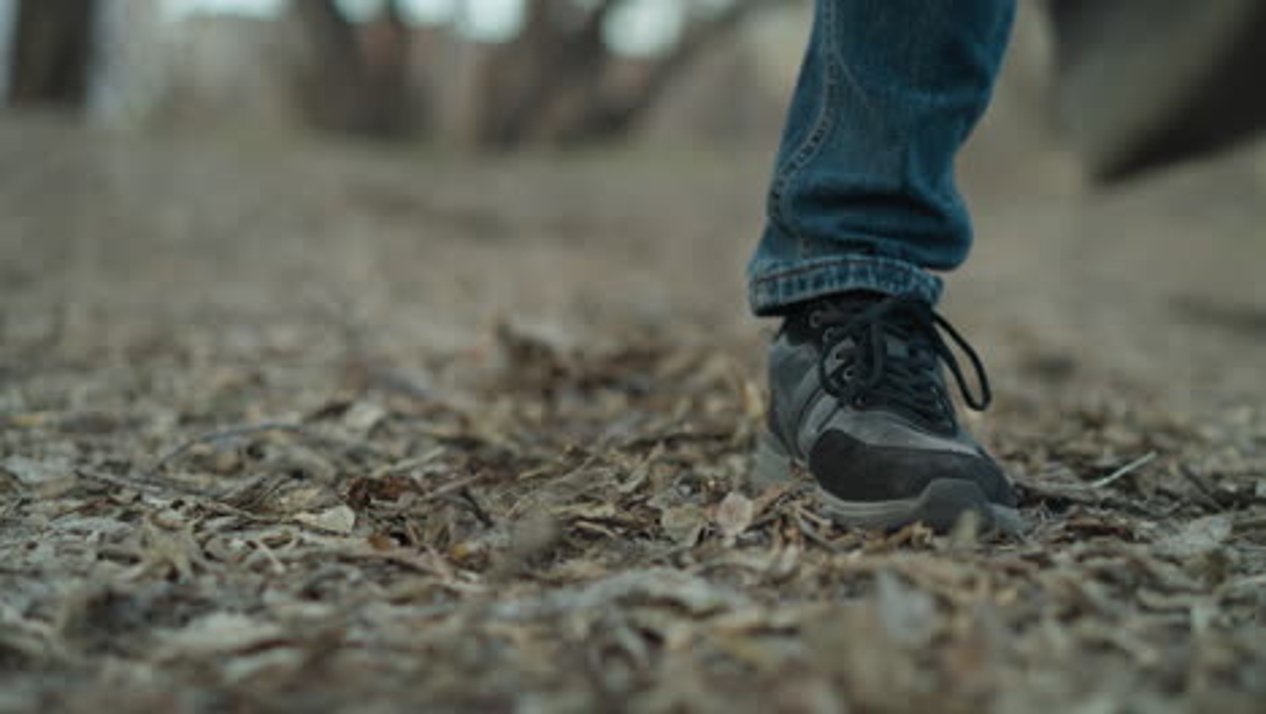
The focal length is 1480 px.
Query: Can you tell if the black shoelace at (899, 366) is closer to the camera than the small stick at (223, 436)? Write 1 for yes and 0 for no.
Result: 1
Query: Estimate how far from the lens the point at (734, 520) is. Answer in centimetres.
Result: Looks like 106.6 cm.
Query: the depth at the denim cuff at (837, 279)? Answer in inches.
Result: It's about 43.5 in away.
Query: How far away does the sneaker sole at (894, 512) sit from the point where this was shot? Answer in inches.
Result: It's 40.6 in away.
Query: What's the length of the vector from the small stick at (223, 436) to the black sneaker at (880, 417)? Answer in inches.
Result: Somewhere around 23.0 in.
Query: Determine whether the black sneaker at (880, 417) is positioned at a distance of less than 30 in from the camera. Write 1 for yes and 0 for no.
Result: 0
